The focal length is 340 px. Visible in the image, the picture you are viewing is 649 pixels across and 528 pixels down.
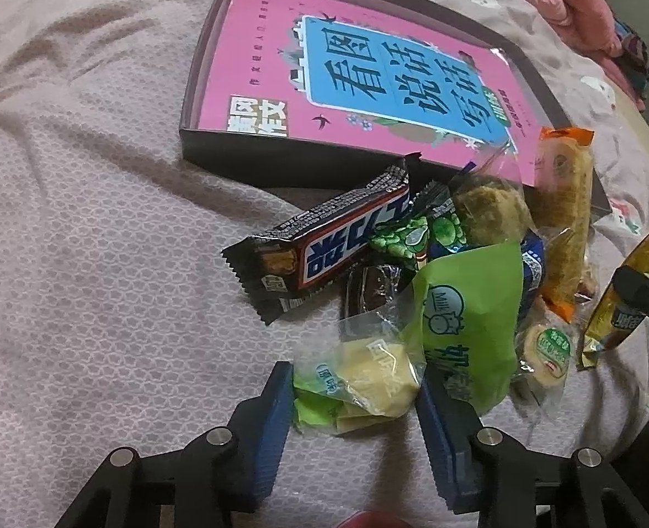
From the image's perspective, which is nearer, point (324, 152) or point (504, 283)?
point (504, 283)

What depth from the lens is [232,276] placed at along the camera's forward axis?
12.6cm

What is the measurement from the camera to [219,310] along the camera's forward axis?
4.74 inches

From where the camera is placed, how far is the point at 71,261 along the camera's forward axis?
101 mm

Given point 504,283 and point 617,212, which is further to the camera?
point 617,212

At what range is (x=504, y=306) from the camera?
94mm

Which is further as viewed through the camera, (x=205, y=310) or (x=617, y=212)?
(x=617, y=212)

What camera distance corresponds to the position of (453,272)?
0.098m

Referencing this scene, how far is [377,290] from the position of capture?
0.416ft

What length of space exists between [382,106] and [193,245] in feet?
0.461

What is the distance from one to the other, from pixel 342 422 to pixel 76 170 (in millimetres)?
145

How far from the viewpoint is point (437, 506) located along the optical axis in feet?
0.374

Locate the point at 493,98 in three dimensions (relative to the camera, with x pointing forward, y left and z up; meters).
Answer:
(0.249, -0.144, 0.150)

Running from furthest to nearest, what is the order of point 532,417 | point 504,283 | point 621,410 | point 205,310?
point 621,410
point 532,417
point 205,310
point 504,283

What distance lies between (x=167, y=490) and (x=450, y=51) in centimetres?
35.9

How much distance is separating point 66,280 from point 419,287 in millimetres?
124

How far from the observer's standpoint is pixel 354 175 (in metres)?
0.144

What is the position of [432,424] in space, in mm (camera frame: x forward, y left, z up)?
(82, -29, -44)

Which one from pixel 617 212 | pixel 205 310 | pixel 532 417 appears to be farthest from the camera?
pixel 617 212

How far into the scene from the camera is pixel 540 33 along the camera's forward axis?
406mm

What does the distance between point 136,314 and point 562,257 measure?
18.5cm

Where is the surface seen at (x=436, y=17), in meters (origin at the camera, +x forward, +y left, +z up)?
(0.261, -0.103, 0.248)

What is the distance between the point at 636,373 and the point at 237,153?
1.052ft
